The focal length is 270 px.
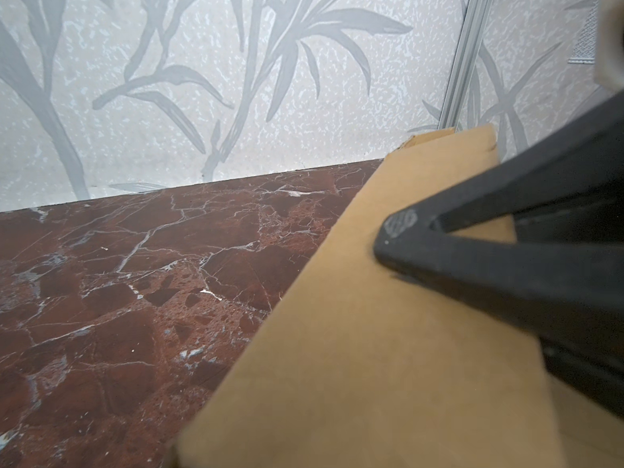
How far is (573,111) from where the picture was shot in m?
0.494

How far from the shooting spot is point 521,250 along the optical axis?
45 mm

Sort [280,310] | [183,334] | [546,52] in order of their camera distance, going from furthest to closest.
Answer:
[546,52] > [183,334] > [280,310]

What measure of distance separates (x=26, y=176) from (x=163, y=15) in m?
0.319

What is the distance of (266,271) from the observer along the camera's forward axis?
0.303 meters

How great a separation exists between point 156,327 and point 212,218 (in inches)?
7.28

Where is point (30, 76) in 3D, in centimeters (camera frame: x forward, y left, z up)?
(37.1, 39.6, 20.7)

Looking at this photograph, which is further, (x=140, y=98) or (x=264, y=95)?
(x=264, y=95)

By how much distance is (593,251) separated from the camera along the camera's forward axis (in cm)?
3.8

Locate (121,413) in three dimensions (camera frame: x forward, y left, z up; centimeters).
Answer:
(18.2, 13.0, -11.5)

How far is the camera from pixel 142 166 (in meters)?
0.479

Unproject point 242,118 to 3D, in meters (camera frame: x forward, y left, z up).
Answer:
(0.514, 0.134, 0.207)

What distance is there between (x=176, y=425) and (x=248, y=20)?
0.531 m

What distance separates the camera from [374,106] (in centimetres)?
62.2

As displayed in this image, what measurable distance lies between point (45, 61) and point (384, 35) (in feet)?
1.897

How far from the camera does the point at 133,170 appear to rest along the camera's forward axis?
0.475m

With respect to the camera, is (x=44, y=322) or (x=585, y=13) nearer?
(x=44, y=322)

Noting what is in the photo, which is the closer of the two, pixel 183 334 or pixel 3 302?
pixel 183 334

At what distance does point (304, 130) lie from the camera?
0.574 meters

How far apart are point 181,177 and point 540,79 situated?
0.723 m

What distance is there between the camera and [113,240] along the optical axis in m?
0.344

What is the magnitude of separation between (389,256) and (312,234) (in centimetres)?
30.1

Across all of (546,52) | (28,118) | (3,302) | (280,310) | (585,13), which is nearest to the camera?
(280,310)
